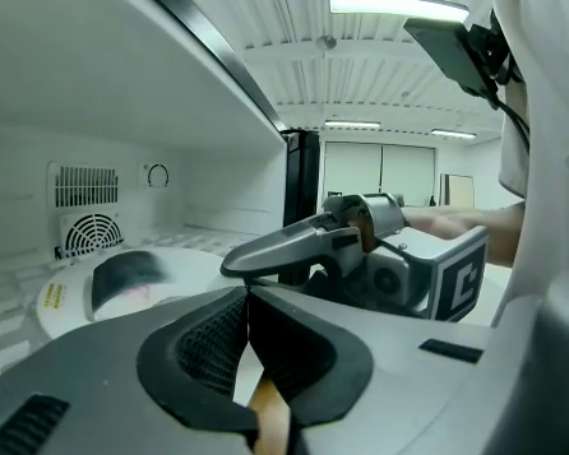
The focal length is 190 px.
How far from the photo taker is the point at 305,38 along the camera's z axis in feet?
8.160

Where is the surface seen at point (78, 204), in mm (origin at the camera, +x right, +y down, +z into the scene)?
(-253, -18, 156)

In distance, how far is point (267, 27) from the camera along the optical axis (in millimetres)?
2154

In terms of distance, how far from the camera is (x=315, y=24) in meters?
2.111

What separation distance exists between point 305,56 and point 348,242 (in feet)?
13.170

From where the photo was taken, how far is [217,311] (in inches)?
3.12

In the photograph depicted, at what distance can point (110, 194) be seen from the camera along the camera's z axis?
0.655 feet

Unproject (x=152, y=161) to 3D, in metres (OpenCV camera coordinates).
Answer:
(-0.221, -0.108, 0.262)

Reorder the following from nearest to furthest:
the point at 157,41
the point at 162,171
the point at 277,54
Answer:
the point at 157,41 → the point at 162,171 → the point at 277,54

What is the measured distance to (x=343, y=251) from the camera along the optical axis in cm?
16.0

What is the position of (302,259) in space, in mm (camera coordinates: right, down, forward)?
(14, 25, 151)

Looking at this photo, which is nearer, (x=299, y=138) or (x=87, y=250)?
(x=87, y=250)

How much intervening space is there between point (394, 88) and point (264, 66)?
3.396 m

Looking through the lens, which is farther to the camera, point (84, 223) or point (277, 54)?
point (277, 54)

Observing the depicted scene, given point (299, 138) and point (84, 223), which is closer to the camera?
point (84, 223)

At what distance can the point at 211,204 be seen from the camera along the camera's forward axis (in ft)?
1.102

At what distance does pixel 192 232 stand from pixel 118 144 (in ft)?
0.643

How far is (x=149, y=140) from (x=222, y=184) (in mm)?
143

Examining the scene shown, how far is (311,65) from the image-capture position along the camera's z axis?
3.247 meters

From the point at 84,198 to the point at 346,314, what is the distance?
0.297 metres

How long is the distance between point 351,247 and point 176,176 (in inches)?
13.02

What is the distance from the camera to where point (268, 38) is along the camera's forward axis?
2477 mm

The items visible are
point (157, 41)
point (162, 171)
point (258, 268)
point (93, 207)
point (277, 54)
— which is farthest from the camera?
point (277, 54)
